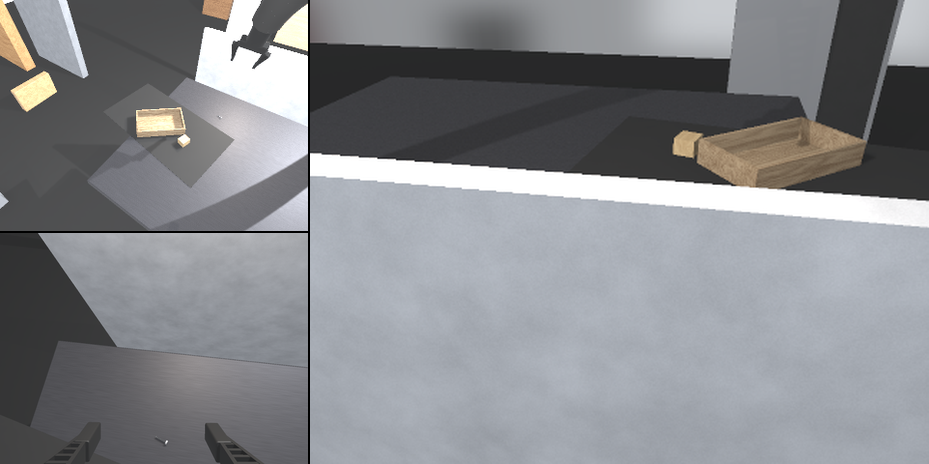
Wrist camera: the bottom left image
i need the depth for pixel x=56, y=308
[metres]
1.55 m

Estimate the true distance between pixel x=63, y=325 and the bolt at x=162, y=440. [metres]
1.30 m

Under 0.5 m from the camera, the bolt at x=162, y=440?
yes

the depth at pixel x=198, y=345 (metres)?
0.77 m

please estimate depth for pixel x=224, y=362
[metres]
0.43 m

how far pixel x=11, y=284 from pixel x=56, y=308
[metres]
0.45 m

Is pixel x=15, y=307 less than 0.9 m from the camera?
no

